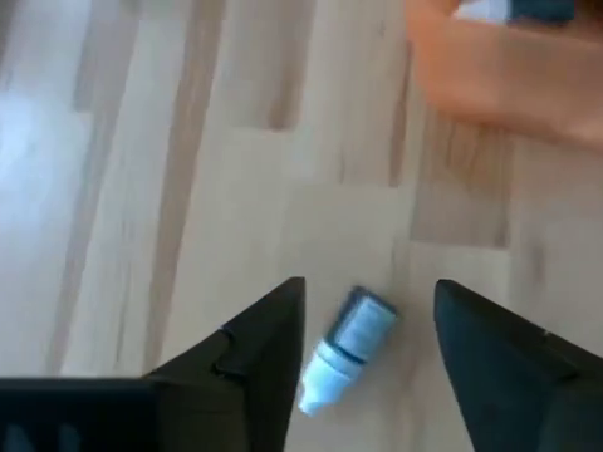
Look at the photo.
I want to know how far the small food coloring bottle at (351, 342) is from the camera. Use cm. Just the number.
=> 14.2
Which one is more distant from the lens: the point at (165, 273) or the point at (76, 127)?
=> point at (76, 127)
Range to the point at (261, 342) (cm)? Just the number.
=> 6.9
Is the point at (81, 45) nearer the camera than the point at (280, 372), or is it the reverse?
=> point at (280, 372)
